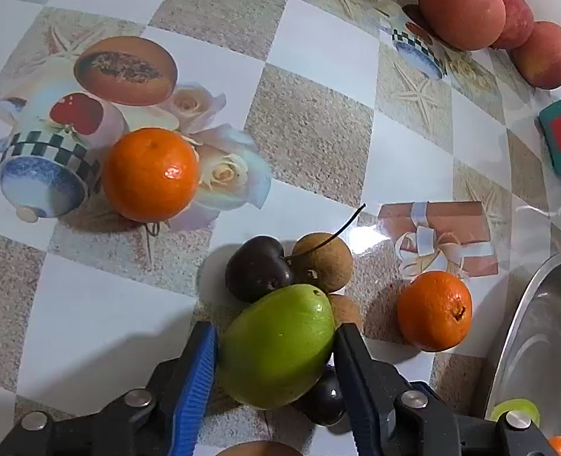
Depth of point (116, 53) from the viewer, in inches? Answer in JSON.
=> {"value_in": 5.8}
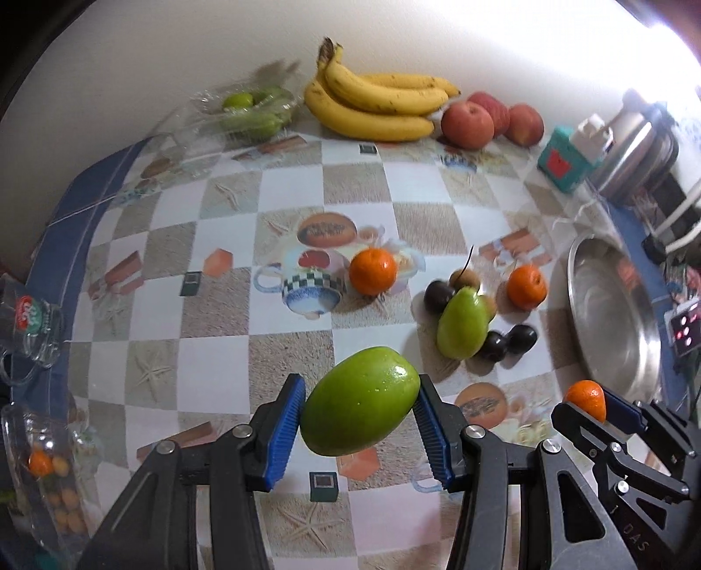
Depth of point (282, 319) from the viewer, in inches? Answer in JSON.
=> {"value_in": 8.1}
